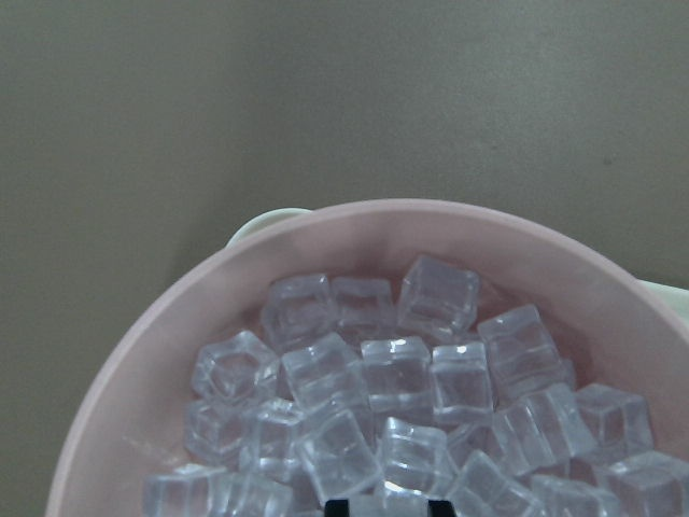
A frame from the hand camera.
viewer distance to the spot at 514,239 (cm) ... 14.8
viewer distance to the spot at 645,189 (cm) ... 24.2
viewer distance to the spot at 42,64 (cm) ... 26.9
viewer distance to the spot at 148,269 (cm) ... 25.1
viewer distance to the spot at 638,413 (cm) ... 16.0
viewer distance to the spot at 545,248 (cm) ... 14.5
